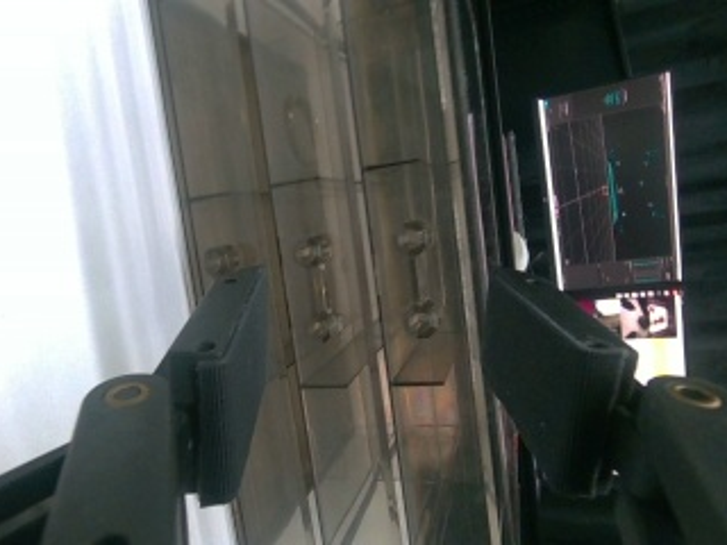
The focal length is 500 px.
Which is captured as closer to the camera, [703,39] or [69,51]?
[69,51]

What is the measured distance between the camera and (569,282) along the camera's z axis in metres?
1.383

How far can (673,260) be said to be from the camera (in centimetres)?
135.3

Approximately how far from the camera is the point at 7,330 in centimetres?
11.4

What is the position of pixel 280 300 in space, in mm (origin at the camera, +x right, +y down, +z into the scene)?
(-29, 10, 168)

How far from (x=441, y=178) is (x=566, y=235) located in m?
1.339

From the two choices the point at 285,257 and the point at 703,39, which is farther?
the point at 703,39

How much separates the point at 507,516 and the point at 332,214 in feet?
0.351

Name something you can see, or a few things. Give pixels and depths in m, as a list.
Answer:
- lit screen (614, 180): 1.338 m

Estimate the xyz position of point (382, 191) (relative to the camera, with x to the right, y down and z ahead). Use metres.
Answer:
(0.005, -0.024, 0.150)

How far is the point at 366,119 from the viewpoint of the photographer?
14.9 centimetres

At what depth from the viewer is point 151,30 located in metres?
0.172

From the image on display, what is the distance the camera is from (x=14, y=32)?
12.1cm

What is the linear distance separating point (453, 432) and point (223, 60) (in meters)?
0.143

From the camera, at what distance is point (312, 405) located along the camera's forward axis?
6.72 inches

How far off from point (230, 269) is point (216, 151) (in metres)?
0.042

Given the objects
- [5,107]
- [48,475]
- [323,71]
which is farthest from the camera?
[323,71]

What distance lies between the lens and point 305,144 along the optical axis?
15.9 cm
